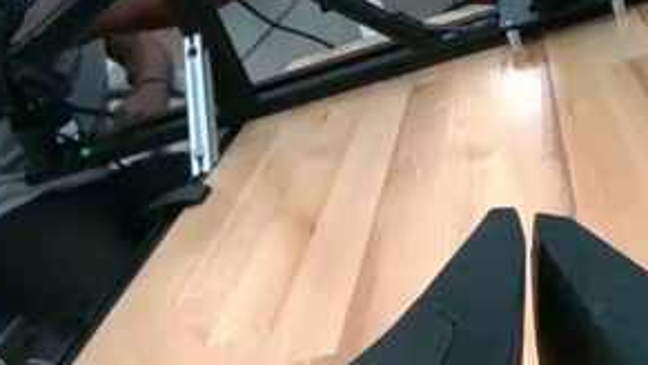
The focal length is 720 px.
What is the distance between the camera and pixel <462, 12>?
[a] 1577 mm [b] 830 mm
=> b
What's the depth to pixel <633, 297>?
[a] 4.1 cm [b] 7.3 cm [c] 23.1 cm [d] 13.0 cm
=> b
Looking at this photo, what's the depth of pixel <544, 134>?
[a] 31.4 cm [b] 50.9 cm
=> b
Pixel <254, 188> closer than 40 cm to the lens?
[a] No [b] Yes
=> a
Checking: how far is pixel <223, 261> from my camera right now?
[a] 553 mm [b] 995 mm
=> a
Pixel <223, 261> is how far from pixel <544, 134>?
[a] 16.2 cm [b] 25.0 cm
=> b
